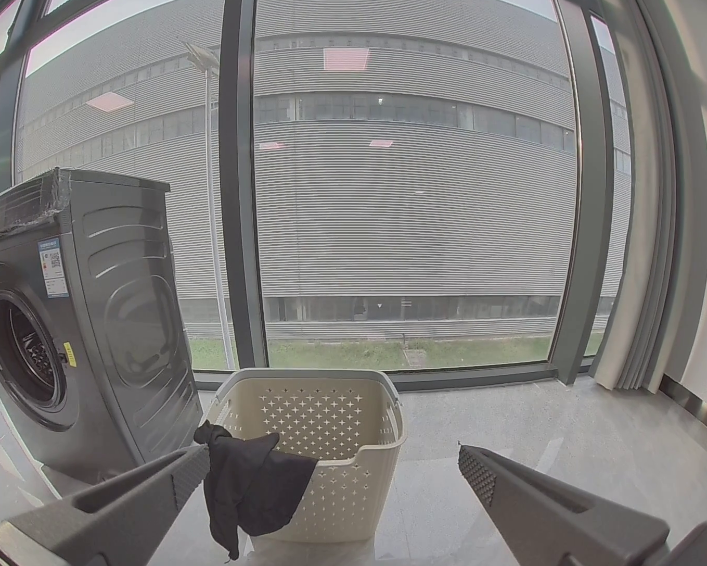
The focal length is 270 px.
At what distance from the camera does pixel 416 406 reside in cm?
101.4

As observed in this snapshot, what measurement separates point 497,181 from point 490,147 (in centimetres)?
13.7

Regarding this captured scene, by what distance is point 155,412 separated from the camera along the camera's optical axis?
555 mm

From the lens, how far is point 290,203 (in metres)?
0.969

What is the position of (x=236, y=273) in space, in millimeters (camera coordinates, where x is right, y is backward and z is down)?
(-399, -875, -38)

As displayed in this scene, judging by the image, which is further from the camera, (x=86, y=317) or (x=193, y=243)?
(x=193, y=243)

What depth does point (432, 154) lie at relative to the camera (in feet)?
3.183

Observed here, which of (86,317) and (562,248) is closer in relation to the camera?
(86,317)

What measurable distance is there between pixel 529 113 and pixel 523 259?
630mm

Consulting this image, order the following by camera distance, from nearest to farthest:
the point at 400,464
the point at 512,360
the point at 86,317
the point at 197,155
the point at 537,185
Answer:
1. the point at 86,317
2. the point at 400,464
3. the point at 197,155
4. the point at 537,185
5. the point at 512,360

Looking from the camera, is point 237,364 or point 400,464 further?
point 237,364

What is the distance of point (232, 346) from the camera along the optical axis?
3.516ft

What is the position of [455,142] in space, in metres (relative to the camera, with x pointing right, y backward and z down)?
(0.396, -0.965, -0.541)

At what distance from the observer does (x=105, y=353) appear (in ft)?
1.348

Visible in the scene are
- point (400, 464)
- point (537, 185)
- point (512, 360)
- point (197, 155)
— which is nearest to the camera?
point (400, 464)

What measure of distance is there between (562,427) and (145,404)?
55.56 inches

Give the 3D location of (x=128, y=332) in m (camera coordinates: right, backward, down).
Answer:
(-0.521, -0.494, 0.106)

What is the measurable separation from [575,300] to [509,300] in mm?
347

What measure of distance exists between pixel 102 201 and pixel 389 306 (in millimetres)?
992

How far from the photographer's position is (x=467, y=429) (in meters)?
0.872

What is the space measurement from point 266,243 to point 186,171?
17.21 inches

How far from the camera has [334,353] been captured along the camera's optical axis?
3.733 feet

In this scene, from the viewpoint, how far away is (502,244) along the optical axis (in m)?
1.074
